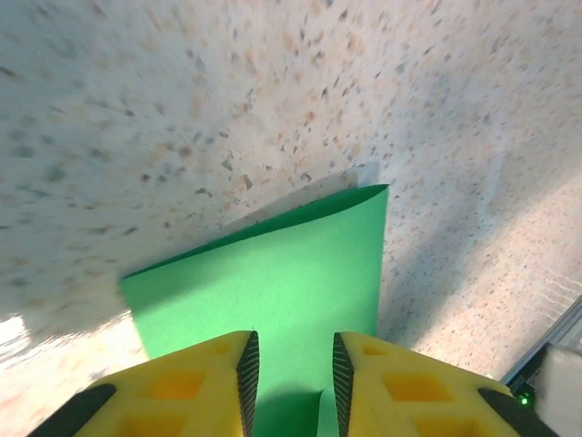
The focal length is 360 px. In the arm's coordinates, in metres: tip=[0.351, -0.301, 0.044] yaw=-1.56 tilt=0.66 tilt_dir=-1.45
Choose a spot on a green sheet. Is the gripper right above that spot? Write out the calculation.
Green sheet: at (294, 278)
Where the gripper would land: (239, 293)
Error right in the picture ≈ 0.021 m
Error up in the picture ≈ -0.001 m
Picture right, in the arm's axes = (cos(yaw), sin(yaw)) = (cos(-1.56), sin(-1.56)) = (0.011, -1.000)
Picture up, in the arm's axes = (-sin(yaw), cos(yaw)) = (1.000, 0.011)
Move = error right · picture right + error up · picture up = 0.021 · (0.011, -1.000) + (-0.001) · (1.000, 0.011) = (-0.001, -0.021) m
Goal = tip + move = (0.351, -0.301) + (-0.001, -0.021) = (0.350, -0.322) m
Length of the move = √((-0.001)² + (-0.021)²) = 0.021 m
Lined up (within 0.02 m)? 0.021 ≥ 0.02, so no
